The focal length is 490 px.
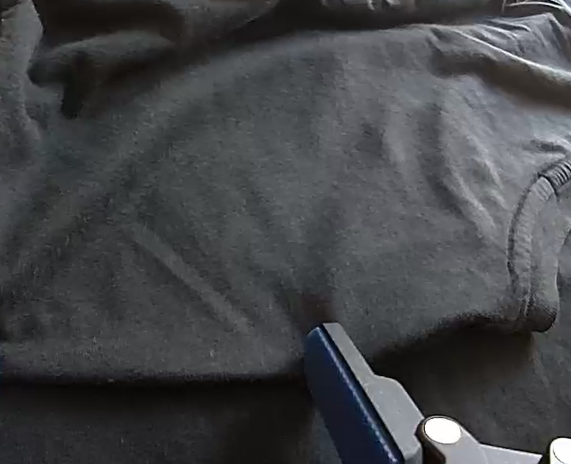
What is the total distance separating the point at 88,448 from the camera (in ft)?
0.326

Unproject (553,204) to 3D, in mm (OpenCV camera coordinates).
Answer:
(115, -10, 185)

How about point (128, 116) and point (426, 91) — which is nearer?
point (128, 116)

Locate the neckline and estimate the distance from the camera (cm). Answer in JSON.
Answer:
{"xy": [548, 230], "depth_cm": 17.4}

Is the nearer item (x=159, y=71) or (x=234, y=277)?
(x=234, y=277)

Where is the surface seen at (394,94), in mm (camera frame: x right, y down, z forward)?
(49, -57, 201)

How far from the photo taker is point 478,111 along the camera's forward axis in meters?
0.214

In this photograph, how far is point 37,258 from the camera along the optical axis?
0.113 m

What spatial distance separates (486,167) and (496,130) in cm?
3.1

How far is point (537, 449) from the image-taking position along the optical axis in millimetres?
129

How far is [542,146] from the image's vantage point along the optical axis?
212 millimetres

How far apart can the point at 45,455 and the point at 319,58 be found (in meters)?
0.177

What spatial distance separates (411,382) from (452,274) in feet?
0.119

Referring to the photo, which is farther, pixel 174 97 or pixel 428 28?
pixel 428 28

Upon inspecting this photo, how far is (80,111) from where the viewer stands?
143 mm

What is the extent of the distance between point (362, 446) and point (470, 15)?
27.3cm

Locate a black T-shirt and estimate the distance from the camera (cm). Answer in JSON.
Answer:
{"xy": [279, 167], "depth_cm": 16.0}

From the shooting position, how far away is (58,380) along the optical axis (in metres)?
0.105

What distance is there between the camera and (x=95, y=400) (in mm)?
108
